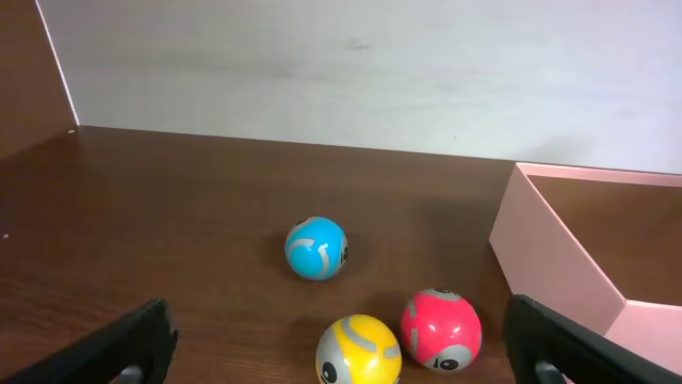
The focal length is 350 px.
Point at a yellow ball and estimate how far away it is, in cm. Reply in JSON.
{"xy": [358, 358], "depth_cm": 21.9}
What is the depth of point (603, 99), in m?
0.555
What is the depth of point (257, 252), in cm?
37.9
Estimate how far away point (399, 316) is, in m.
0.311
